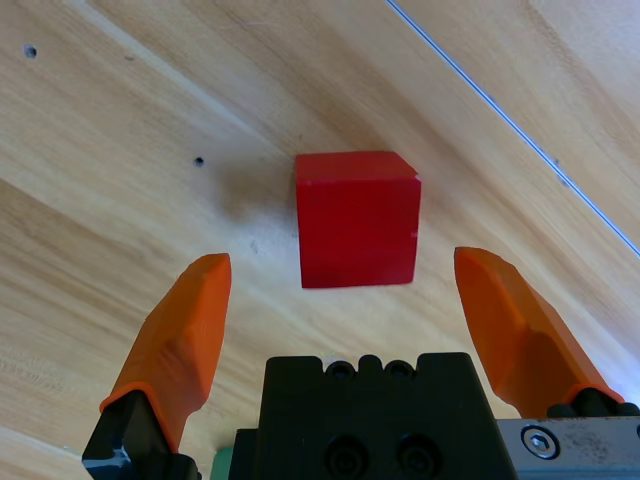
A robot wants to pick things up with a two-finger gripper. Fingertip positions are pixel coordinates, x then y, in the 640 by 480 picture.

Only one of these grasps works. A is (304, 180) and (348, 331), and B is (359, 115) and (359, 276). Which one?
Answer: B

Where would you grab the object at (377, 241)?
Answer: [[269, 210], [426, 199]]

